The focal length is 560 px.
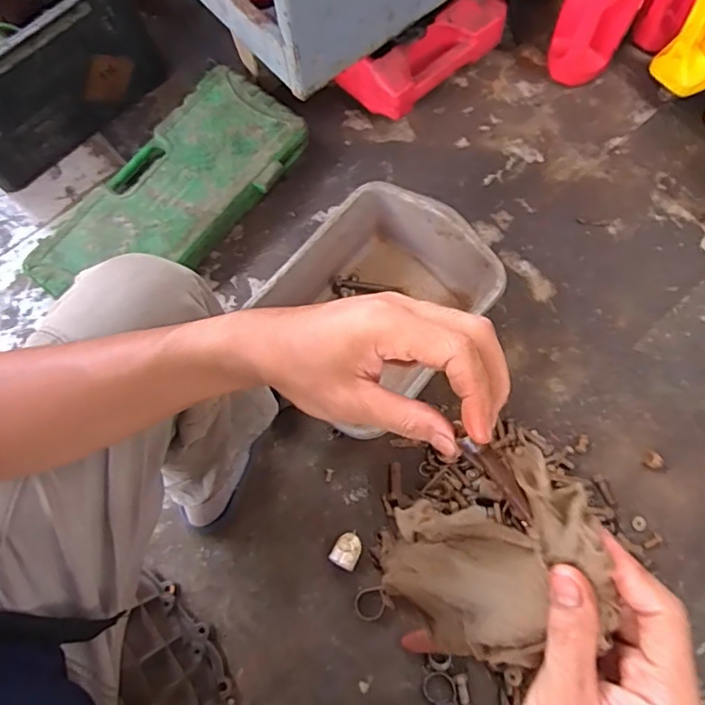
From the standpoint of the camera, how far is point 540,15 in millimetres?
1090

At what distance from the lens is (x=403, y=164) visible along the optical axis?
978 millimetres

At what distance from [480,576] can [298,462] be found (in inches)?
21.00

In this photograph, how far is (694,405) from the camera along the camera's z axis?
2.690ft

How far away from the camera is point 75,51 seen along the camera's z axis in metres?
0.864

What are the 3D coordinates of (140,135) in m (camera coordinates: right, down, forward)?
(-0.394, -0.403, 1.033)

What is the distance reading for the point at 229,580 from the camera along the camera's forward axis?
76.7cm

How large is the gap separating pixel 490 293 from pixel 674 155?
19.69 inches

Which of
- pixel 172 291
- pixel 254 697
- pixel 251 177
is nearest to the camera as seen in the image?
pixel 172 291

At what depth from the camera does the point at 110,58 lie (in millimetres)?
924

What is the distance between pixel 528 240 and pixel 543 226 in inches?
1.48

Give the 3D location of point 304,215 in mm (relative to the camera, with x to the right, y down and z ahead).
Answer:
(-82, -236, 955)

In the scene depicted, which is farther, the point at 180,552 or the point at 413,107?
the point at 413,107

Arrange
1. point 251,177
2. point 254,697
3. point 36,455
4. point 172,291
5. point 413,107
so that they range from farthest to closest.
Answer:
point 413,107
point 251,177
point 254,697
point 172,291
point 36,455

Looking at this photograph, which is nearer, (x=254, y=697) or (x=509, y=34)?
(x=254, y=697)

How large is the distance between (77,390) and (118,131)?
2.851 ft

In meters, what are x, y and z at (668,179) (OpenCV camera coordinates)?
(0.532, -0.291, 0.935)

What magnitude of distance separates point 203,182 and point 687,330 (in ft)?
2.610

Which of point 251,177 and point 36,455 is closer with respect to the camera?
point 36,455

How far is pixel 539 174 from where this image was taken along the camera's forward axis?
0.959m

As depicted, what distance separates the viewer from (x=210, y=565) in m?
0.773

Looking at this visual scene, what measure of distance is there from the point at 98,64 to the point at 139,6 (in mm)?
244

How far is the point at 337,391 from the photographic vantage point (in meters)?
0.270
